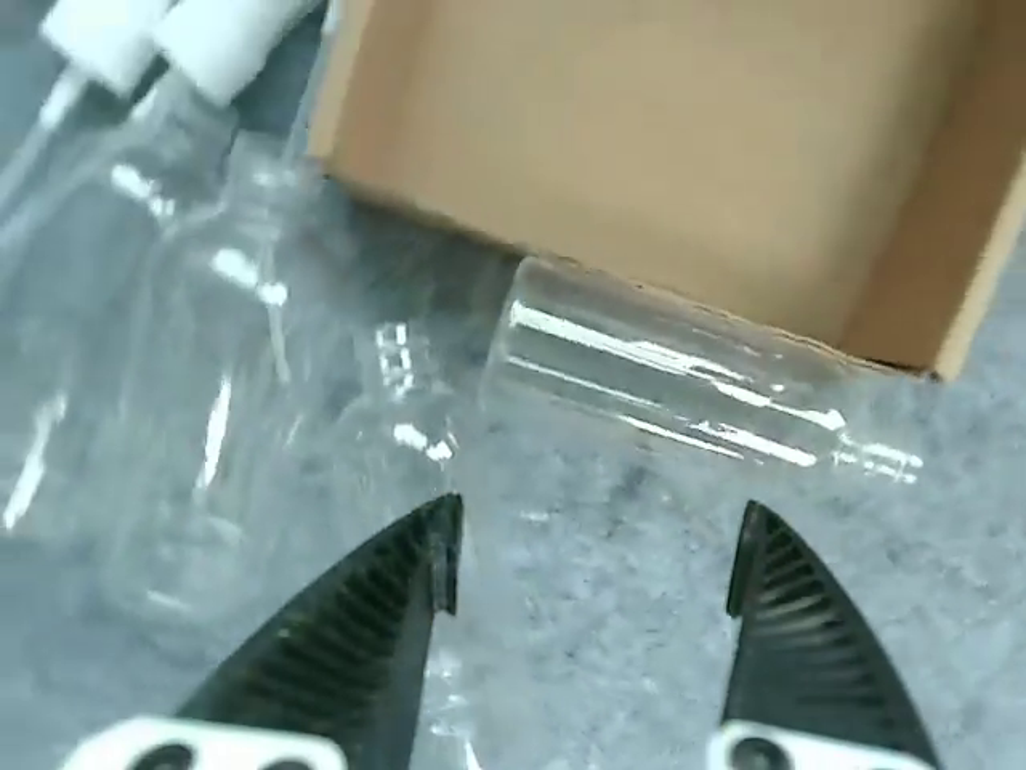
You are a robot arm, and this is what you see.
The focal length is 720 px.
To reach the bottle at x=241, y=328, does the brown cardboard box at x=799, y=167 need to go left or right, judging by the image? left
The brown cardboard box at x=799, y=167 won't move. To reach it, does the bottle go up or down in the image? up
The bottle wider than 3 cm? yes
